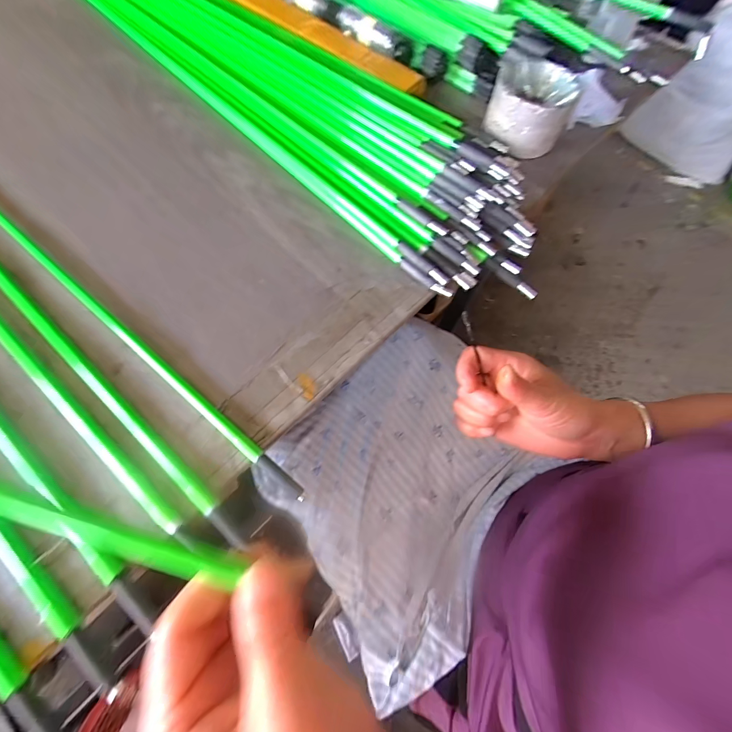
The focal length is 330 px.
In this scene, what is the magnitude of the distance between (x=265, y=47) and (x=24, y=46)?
11.28 inches

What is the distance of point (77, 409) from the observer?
0.756ft

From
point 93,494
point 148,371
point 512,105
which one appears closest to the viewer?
point 93,494

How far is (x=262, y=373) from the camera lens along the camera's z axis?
0.252 meters

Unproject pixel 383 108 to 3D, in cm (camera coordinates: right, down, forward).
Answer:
(1.7, -25.0, 31.8)

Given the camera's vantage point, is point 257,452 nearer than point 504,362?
Yes

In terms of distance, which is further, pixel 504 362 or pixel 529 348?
pixel 529 348

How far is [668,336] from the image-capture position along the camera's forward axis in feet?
3.759

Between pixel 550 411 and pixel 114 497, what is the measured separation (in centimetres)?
30.9

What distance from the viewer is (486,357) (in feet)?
0.904

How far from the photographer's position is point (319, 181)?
0.313 metres

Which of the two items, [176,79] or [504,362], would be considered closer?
[504,362]

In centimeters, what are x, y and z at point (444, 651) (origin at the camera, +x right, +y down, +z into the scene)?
(7.5, 27.1, 31.1)

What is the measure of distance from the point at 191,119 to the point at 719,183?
195.8 cm

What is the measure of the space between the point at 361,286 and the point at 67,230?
26.6 centimetres

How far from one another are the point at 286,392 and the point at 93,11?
550 mm

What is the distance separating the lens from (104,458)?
0.220 meters

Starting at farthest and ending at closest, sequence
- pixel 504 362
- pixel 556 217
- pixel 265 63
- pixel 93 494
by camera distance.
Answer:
pixel 556 217
pixel 265 63
pixel 504 362
pixel 93 494

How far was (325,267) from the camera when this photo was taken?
292 mm

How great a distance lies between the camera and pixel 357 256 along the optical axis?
0.972 ft

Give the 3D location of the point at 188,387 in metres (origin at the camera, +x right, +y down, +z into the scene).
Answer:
(-0.130, 0.016, 0.240)

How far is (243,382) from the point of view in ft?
0.815

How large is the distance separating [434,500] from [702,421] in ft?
0.829
